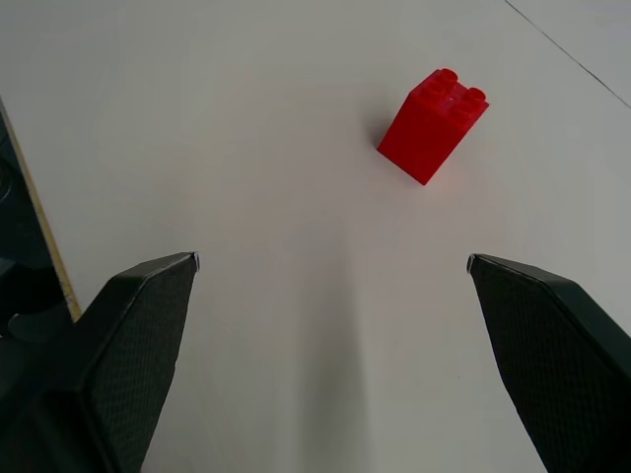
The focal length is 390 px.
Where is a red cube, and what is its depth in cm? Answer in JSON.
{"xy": [432, 124], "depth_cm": 17.9}
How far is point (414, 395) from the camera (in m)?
0.139
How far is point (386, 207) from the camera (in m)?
0.184
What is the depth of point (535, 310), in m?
0.073
